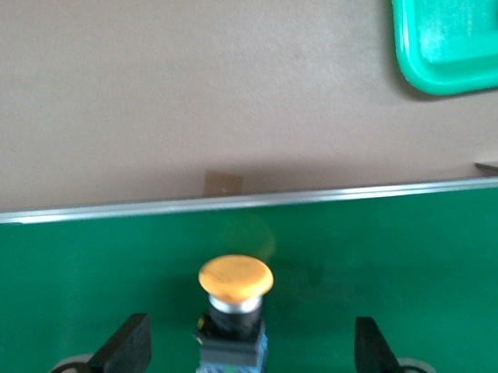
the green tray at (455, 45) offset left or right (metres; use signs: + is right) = 0.132
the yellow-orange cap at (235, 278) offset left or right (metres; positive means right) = -0.011
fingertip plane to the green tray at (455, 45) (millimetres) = 90
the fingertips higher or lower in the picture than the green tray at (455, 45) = lower
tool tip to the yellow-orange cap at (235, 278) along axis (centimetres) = 1.6
